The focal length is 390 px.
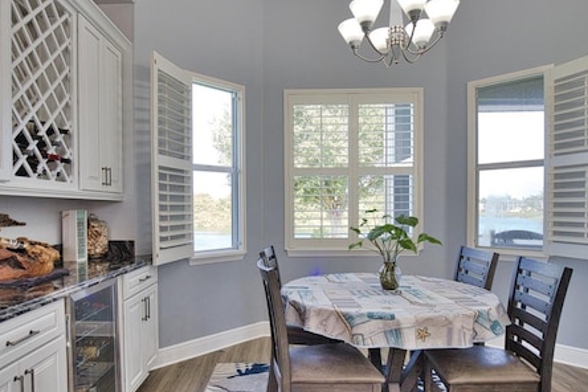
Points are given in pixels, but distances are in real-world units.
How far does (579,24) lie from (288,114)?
2.44 metres

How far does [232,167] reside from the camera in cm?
370

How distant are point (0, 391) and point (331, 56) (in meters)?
3.68

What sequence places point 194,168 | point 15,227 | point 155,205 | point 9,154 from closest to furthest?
point 9,154 < point 15,227 < point 155,205 < point 194,168

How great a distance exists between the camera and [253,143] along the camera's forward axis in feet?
12.6

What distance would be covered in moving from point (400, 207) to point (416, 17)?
209cm

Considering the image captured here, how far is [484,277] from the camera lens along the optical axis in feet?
8.43

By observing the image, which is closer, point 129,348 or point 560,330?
point 129,348

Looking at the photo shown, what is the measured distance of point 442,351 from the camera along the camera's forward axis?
216 centimetres

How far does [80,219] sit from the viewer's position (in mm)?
2476

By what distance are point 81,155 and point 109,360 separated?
1243 mm

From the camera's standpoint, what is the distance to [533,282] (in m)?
2.14

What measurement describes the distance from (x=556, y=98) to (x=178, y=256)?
3.29m

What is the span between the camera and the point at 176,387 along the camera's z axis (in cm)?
268

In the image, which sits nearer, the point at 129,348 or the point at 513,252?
the point at 129,348

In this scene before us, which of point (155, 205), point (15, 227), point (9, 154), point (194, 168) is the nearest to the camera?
point (9, 154)

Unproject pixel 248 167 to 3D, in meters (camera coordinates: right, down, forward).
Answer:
(-0.45, -0.27, 3.77)

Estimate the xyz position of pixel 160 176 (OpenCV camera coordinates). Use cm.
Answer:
(-98, -14, 280)

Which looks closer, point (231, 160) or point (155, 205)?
point (155, 205)

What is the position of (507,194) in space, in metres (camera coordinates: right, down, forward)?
(1.92, -0.01, 3.76)

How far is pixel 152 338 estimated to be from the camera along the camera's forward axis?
108 inches

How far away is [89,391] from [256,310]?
6.55 feet

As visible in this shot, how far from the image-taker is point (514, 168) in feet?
12.2
